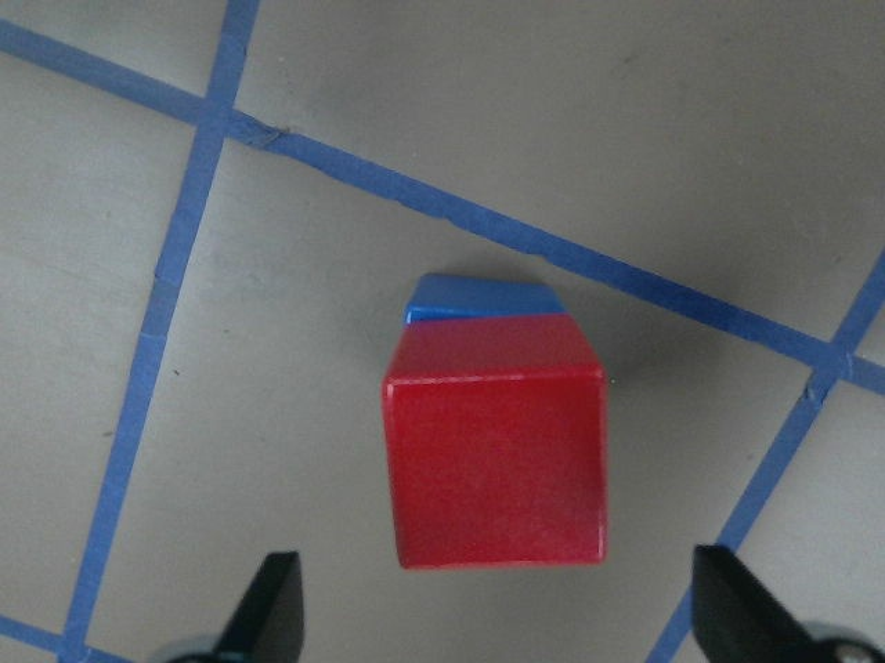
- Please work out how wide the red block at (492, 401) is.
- 4.8 centimetres.
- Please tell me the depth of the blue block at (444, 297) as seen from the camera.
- 20.0 centimetres.
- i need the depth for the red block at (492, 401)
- 14.2 centimetres.
